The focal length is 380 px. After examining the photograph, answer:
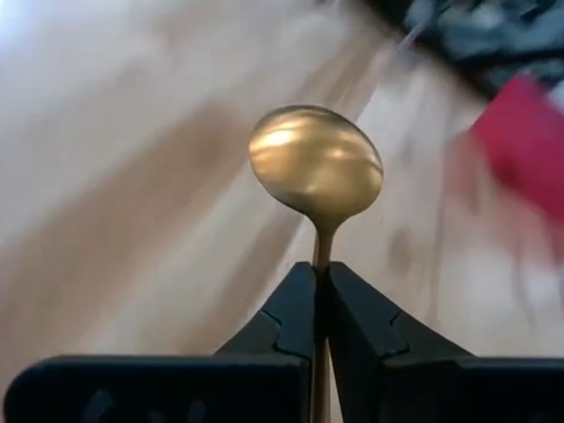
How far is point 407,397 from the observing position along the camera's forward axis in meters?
0.051

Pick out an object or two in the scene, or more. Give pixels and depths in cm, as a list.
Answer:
- gold spoon [315,159]: 9.3 cm

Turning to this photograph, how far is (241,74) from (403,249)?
159 millimetres

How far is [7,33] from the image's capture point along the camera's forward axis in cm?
18.3

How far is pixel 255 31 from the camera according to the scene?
1.018 feet

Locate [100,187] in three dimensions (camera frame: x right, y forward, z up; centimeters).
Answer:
(-7.6, 16.0, 1.0)

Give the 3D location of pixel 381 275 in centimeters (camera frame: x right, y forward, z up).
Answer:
(5.6, 21.4, -3.6)

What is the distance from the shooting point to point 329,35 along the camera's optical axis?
14.98 inches

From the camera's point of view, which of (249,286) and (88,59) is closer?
(249,286)

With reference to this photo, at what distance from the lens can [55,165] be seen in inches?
6.13

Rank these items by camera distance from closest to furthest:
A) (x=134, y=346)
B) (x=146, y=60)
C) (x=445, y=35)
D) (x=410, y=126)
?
(x=134, y=346), (x=146, y=60), (x=410, y=126), (x=445, y=35)

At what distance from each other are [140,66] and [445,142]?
287 millimetres

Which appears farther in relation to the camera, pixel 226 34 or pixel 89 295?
pixel 226 34

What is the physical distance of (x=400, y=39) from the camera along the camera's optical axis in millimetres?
491

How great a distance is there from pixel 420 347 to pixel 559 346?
280mm

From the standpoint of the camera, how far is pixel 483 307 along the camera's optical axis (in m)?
0.245

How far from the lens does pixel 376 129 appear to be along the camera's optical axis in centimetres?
31.4
